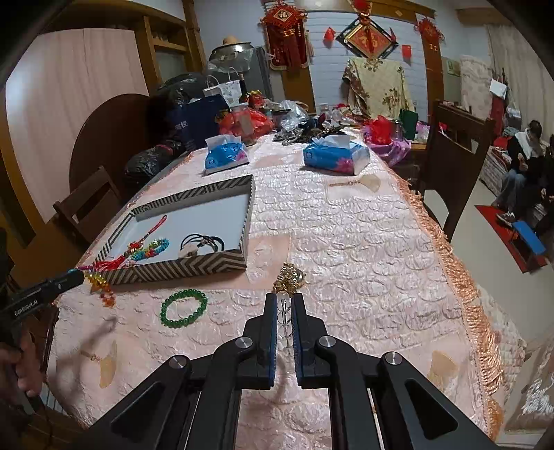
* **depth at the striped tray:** 10.6 inches
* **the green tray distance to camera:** not in view
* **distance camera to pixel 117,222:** 20.0 inches
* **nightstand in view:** no
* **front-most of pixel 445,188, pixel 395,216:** pixel 395,216
